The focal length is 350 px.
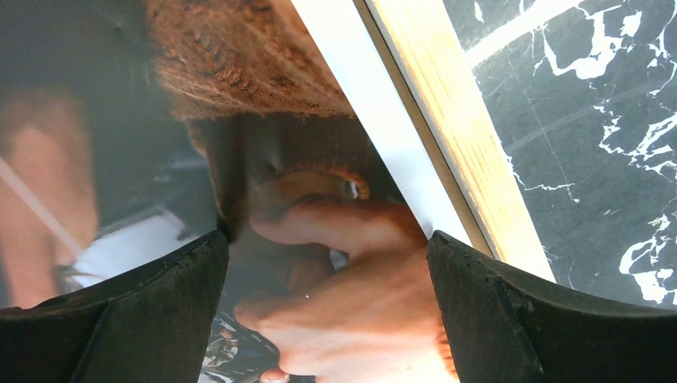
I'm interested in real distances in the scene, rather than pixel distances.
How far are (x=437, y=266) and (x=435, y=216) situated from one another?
0.022 metres

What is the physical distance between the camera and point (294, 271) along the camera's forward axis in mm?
160

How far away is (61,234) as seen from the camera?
144mm

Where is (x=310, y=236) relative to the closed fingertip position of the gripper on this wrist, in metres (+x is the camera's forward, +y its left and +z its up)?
(0.000, 0.007, 0.000)

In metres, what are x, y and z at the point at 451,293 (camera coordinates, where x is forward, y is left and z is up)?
(0.121, -0.042, -0.035)

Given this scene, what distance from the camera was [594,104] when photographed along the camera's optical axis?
0.423ft

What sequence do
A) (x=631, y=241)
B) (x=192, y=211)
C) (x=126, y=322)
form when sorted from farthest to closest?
(x=631, y=241) → (x=192, y=211) → (x=126, y=322)

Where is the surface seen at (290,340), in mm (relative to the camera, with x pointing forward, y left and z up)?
(184, 22, -78)

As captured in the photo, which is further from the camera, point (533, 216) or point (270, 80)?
point (533, 216)

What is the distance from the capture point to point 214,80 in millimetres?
116

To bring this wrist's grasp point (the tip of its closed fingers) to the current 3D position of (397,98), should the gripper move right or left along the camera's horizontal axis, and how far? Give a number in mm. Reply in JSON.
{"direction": "right", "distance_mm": 25}

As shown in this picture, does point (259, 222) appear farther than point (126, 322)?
Yes

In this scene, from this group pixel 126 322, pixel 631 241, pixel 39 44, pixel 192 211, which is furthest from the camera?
pixel 631 241

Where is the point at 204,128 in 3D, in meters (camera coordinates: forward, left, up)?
(0.124, 0.046, 0.024)

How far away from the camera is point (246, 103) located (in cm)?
12.0

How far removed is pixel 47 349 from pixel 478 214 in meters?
0.140

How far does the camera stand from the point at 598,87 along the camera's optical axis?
126mm

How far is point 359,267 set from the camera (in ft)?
0.525

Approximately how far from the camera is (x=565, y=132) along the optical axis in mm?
134

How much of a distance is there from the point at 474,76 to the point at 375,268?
0.091 metres

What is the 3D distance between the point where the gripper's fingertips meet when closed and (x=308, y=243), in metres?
0.009

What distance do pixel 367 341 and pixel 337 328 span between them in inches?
0.80

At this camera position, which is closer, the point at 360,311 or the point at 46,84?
the point at 46,84

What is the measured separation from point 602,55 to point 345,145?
96 mm

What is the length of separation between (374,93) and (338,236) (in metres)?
0.063

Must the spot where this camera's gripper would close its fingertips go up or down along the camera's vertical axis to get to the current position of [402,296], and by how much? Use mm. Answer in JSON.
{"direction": "down", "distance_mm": 32}

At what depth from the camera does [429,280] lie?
16.6 cm
